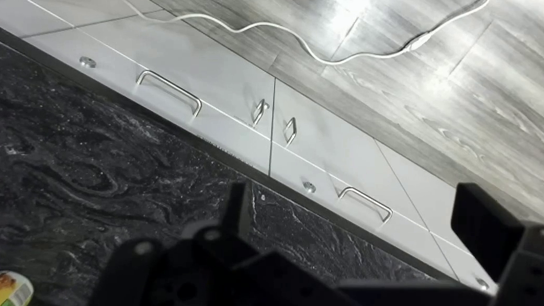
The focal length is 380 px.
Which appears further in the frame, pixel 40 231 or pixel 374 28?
pixel 374 28

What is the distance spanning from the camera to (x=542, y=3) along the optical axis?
100.9cm

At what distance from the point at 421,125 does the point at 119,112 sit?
91.2cm

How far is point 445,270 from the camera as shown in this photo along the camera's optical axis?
63.8 cm

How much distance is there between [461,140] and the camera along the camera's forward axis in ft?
3.865

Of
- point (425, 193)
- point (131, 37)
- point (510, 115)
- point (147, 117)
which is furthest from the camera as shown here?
point (510, 115)

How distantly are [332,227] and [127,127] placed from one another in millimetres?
334

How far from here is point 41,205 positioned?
1.907ft

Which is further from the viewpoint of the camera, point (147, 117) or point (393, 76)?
point (393, 76)

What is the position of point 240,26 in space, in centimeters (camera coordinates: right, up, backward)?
(-8.5, 34.1, -103.9)

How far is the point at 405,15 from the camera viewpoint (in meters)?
1.021

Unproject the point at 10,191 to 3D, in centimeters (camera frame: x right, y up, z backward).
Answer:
(-38.6, -5.7, -57.2)

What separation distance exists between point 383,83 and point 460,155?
35.5 centimetres

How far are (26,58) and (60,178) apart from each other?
172mm

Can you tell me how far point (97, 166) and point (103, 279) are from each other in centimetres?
50.5

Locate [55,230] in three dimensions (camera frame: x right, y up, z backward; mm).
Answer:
(-336, -121, -599)

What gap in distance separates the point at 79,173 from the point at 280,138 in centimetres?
32.9

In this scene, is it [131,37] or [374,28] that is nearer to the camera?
[131,37]

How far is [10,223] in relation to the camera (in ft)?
1.947

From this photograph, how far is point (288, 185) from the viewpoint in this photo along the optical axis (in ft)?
1.911

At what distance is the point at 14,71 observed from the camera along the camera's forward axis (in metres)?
0.502

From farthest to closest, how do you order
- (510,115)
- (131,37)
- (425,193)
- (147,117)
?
(510,115), (425,193), (131,37), (147,117)

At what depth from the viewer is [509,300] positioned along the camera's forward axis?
0.080 metres
